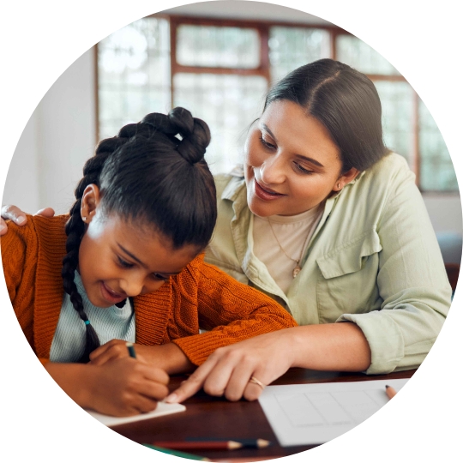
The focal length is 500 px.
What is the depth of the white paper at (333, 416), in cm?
52.7
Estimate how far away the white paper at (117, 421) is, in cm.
49.1
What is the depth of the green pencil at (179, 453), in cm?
45.7
